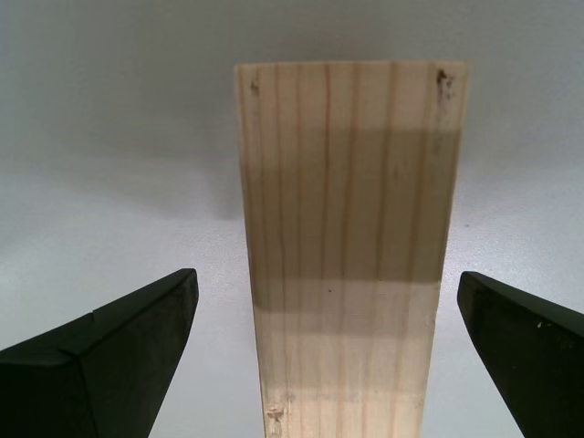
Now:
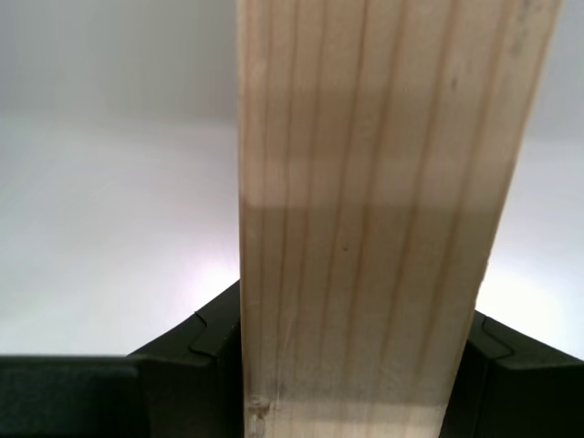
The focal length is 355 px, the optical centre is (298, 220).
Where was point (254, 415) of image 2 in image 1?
moved
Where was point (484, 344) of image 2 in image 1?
on the gripper
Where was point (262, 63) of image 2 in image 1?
moved
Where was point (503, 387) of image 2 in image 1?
on the gripper
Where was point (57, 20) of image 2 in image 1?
out of view
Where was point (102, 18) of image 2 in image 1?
out of view
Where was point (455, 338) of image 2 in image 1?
on the gripper
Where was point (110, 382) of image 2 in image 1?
on the gripper
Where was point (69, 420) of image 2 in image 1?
on the gripper
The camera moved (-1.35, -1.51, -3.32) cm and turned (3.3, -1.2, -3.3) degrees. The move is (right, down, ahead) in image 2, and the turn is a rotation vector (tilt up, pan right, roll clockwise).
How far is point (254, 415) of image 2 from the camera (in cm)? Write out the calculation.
Same point in image 1: it moved, so can't triangulate
Depth ≈ 7.5 cm
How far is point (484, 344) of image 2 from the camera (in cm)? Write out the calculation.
Same point in image 1: it moves with the camera, so can't triangulate
Depth ≈ 6.3 cm
